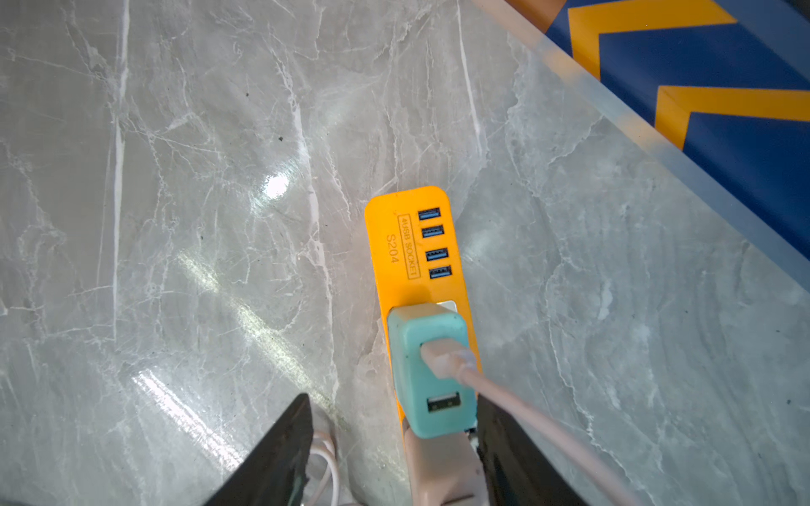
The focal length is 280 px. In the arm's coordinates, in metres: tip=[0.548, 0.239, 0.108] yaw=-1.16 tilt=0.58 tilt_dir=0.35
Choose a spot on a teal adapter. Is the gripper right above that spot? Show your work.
Teal adapter: pixel (437, 403)
Going straight down, the gripper lands at: (396, 387)
Offset right in the picture ≈ 0.015 m
Offset up in the picture ≈ -0.005 m
Picture right, in the arm's axes = (cos(yaw), sin(yaw)) = (cos(-1.16), sin(-1.16)) = (0.399, -0.917)
Picture up, in the arm's axes = (-sin(yaw), cos(yaw)) = (0.917, 0.399)
Move = offset right · picture right + offset up · picture up = 0.015 · (0.399, -0.917) + (-0.005) · (0.917, 0.399) = (0.001, -0.016) m
Goal = tip + move = (0.548, 0.239) + (0.001, -0.016) = (0.549, 0.223) m
Length of the move = √(0.001² + (-0.016)²) = 0.016 m
Lined up (within 0.02 m)? 0.016 < 0.02, so yes
